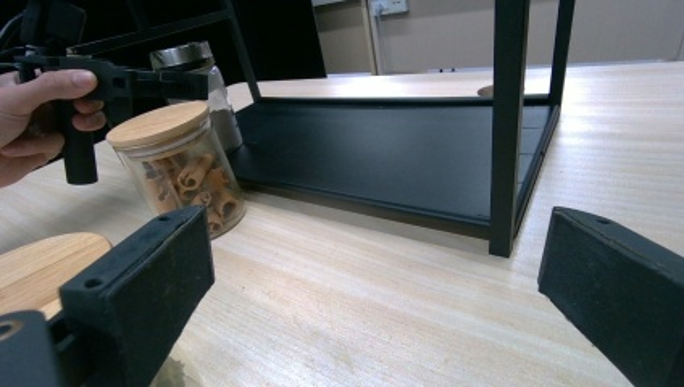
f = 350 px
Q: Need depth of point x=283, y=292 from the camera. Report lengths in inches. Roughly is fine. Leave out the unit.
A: 10
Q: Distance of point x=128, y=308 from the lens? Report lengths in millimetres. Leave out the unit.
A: 60
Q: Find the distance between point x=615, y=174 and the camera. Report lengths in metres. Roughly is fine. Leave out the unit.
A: 0.29
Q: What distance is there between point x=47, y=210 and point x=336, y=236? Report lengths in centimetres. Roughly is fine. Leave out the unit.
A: 39
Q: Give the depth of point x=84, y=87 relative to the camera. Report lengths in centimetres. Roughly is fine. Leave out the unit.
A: 31
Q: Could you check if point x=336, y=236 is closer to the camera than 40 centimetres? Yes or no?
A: yes
